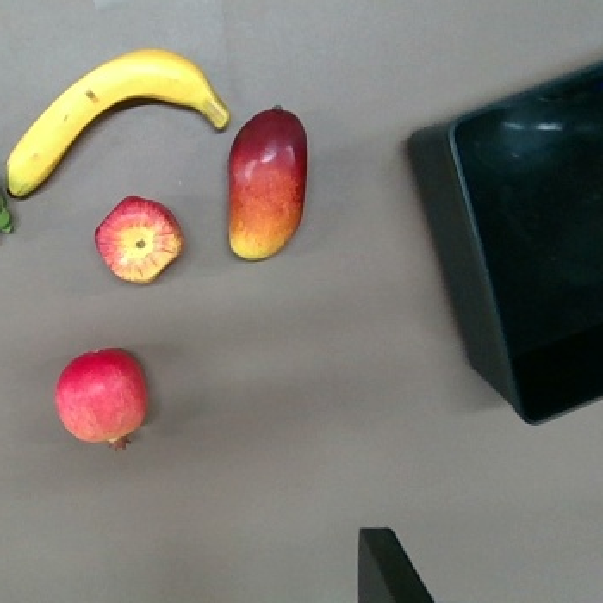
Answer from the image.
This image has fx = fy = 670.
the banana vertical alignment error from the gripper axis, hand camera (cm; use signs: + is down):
-20
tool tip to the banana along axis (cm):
37
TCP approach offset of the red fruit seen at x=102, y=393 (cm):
38
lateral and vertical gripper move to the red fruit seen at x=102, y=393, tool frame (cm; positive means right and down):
[-8, 5]
